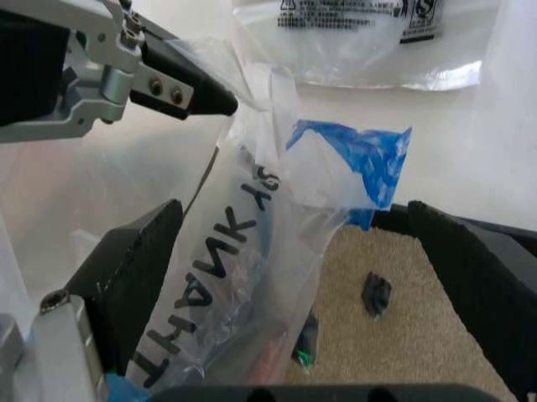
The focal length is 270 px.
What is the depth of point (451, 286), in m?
0.098
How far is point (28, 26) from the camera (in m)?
0.076
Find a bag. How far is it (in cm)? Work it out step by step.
Pixel: (425, 45)
Edges: (238, 45), (487, 45)
Apparent span = 487 - 238 = 249 px
Actual span: about 31.0 cm
Depth = focal length * actual span / apparent span = 270 * 31.0 / 249 = 33.6 cm
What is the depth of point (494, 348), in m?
0.080
